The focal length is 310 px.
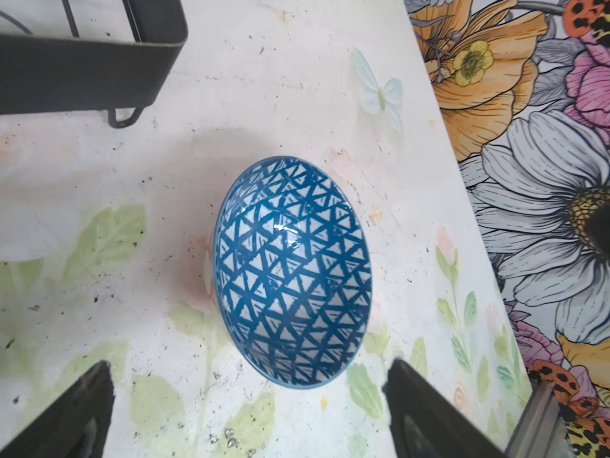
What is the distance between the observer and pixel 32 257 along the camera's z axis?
129mm

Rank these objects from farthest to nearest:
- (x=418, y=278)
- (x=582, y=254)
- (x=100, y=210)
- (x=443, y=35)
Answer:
(x=443, y=35)
(x=582, y=254)
(x=418, y=278)
(x=100, y=210)

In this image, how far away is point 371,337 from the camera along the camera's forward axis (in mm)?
292

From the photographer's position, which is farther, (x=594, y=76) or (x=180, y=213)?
(x=594, y=76)

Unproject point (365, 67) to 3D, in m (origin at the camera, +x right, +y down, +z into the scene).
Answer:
(0.072, -0.189, 0.388)

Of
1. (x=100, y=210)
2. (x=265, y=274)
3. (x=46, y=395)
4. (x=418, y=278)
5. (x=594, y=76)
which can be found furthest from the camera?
(x=594, y=76)

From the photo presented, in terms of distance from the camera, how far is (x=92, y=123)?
0.156m

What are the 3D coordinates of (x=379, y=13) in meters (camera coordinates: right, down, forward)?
(0.105, -0.292, 0.450)

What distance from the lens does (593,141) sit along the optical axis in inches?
19.09

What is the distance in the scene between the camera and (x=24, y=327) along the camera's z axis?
12.3cm

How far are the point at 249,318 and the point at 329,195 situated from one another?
9.0 cm

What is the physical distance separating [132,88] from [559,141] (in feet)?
1.914

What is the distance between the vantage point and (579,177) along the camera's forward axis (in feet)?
1.642

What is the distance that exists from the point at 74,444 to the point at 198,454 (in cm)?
12.3

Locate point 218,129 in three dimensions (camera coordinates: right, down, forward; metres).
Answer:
(-0.065, -0.070, 0.218)

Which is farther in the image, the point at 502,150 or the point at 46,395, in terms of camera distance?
the point at 502,150

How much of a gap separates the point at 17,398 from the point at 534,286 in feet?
2.138

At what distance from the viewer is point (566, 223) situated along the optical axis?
521mm

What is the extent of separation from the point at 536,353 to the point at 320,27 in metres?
0.577

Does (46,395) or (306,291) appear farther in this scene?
(306,291)

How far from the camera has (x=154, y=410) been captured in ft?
0.516

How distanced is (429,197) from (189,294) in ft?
1.138

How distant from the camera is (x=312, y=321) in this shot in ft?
0.679
